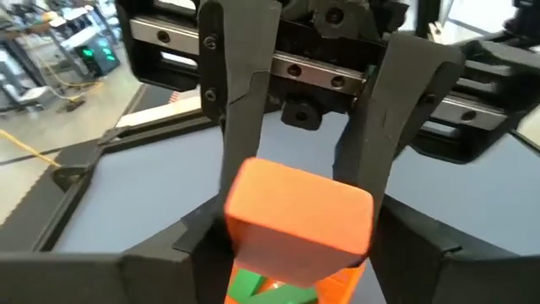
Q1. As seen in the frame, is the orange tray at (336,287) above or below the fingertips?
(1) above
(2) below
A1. (2)

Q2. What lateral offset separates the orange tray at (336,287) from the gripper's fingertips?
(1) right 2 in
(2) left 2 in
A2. (1)

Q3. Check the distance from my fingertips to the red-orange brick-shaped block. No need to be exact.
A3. 2 in

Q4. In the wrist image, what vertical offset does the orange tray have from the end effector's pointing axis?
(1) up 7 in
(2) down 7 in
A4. (2)

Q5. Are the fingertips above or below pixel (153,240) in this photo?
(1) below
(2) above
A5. (2)

